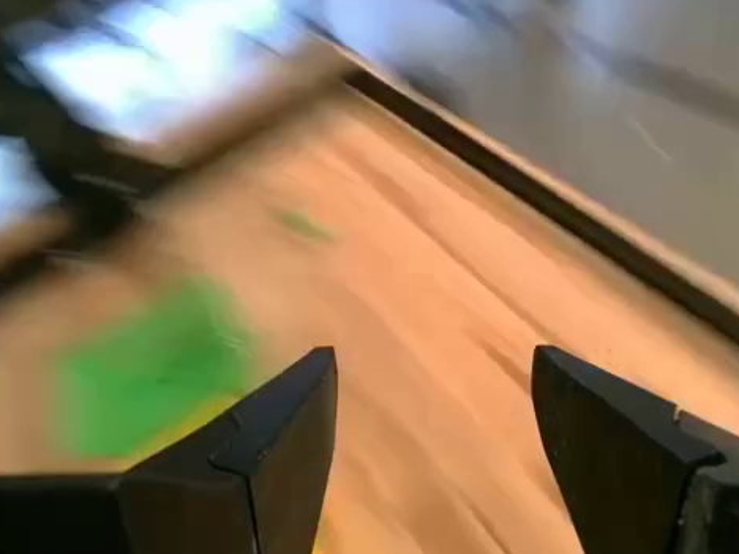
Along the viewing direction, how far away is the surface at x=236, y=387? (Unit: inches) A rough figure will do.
18
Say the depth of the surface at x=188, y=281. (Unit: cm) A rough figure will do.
56
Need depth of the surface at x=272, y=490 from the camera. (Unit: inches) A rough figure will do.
3
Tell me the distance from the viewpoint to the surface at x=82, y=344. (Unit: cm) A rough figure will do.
54
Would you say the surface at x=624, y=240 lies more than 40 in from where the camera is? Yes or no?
no
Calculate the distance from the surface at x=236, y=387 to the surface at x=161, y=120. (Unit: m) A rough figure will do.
0.47
